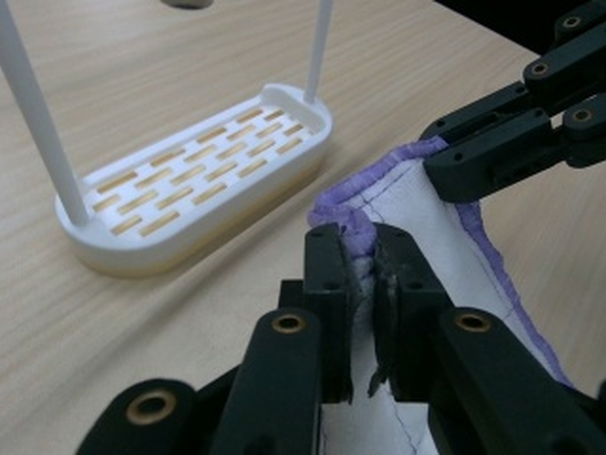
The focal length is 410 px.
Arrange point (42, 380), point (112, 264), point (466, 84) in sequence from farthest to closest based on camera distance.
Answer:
1. point (466, 84)
2. point (112, 264)
3. point (42, 380)

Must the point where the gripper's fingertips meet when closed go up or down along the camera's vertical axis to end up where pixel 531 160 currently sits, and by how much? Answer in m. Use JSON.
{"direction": "up", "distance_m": 0.029}

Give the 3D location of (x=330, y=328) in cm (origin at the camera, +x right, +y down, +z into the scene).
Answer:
(0.5, 1.9, 7.6)

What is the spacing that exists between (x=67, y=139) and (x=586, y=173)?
0.371 metres

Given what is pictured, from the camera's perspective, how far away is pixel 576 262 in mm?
252

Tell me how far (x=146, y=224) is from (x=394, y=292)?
6.35 inches

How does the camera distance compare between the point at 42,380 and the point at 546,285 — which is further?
the point at 546,285

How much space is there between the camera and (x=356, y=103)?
0.322 meters

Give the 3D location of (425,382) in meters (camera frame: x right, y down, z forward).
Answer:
(0.022, 0.028, 0.073)

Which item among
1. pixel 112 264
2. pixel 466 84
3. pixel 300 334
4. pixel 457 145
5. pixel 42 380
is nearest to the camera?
pixel 300 334

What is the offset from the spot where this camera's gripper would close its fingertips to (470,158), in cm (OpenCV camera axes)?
(4.0, -3.0, 1.8)

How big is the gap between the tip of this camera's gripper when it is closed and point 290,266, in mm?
109

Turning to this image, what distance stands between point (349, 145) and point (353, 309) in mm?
220

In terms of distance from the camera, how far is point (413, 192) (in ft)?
0.428

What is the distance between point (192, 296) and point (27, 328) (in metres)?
0.068

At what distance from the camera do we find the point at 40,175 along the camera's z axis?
0.758 feet

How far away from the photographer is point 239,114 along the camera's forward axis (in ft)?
0.883

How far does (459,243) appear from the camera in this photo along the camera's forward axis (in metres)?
0.129

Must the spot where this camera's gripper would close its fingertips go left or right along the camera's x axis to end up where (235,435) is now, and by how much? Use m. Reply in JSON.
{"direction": "left", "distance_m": 0.023}

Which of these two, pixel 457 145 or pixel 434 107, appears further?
pixel 434 107

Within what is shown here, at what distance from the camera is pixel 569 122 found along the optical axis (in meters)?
0.119

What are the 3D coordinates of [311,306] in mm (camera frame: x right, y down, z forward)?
(2, 14, 76)

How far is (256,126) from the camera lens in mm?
267

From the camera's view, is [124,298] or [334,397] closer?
[334,397]

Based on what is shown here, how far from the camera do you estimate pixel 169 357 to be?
181mm

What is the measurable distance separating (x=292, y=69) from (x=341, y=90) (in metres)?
0.045
